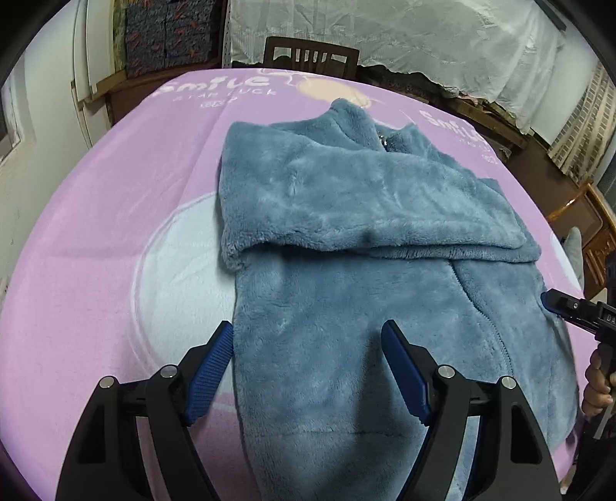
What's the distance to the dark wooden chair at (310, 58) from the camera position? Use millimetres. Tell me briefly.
Close to 690mm.
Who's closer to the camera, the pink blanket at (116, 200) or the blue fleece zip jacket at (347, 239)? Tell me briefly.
The blue fleece zip jacket is the nearer one.
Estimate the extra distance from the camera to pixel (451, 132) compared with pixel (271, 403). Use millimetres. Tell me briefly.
Estimated 352mm.
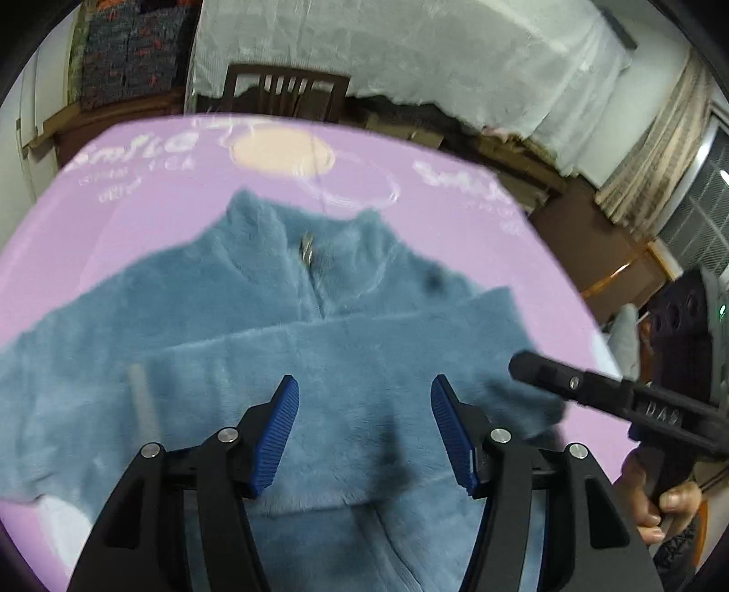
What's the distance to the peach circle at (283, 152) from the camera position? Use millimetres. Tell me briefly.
Close to 344mm.
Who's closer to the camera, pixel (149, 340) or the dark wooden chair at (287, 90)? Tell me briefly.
Pixel (149, 340) is the nearer one.
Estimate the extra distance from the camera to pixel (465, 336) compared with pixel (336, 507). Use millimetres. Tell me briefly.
Estimated 96mm.
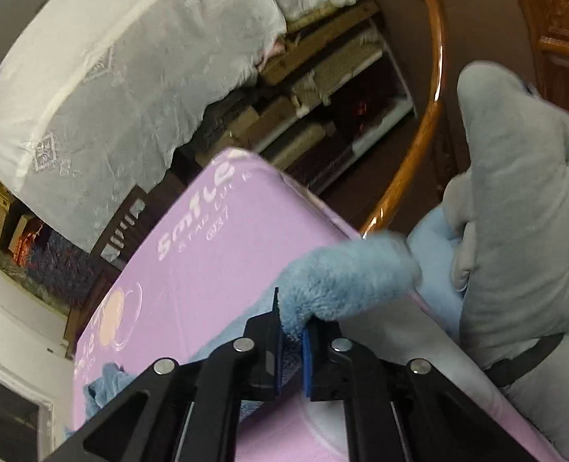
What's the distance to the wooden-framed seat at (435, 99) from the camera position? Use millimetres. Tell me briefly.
Close to 315mm.
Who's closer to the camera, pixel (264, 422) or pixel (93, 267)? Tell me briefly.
Pixel (264, 422) is the nearer one.
